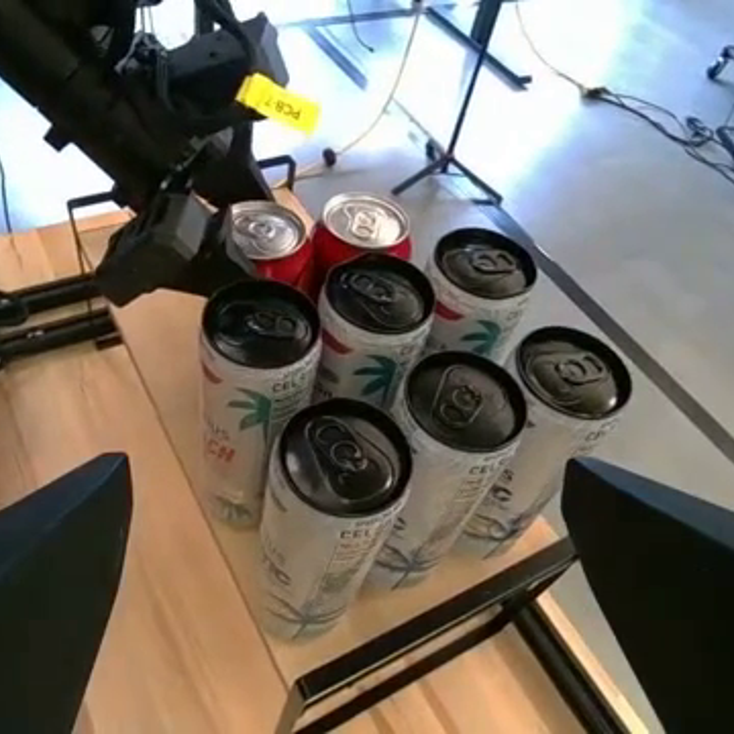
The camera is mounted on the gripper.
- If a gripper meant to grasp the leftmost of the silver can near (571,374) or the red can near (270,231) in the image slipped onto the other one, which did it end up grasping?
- the silver can
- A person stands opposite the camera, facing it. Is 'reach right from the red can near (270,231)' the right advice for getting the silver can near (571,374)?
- no
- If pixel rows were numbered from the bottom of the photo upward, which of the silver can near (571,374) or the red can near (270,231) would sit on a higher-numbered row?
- the red can
